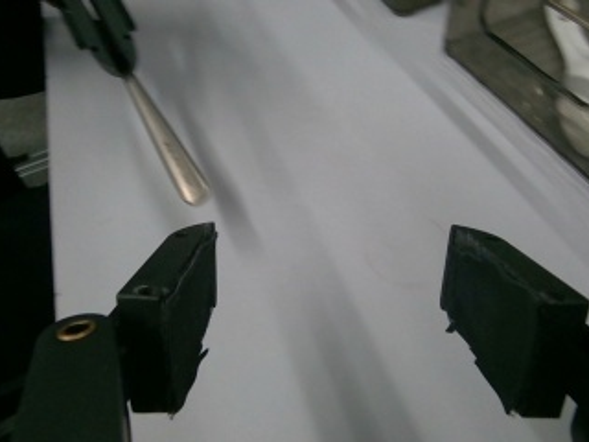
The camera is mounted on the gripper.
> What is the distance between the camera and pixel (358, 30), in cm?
28.7
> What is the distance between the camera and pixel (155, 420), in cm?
16.2
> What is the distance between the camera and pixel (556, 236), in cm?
17.9
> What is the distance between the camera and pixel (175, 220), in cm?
21.7
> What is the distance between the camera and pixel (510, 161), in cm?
20.5
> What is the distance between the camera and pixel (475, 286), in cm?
8.8
